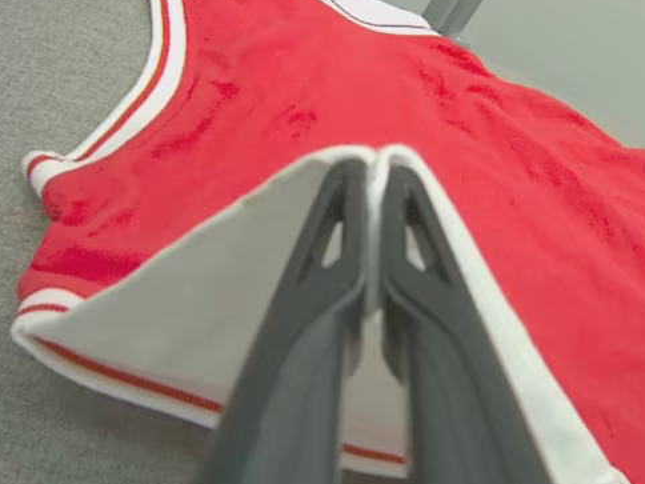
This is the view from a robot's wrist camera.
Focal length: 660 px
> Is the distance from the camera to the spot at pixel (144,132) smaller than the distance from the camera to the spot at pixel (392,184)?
no
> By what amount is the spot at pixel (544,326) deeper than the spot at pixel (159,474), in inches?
about 3.4in
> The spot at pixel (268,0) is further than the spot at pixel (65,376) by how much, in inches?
about 6.1in
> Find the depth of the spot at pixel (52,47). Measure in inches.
about 9.6in
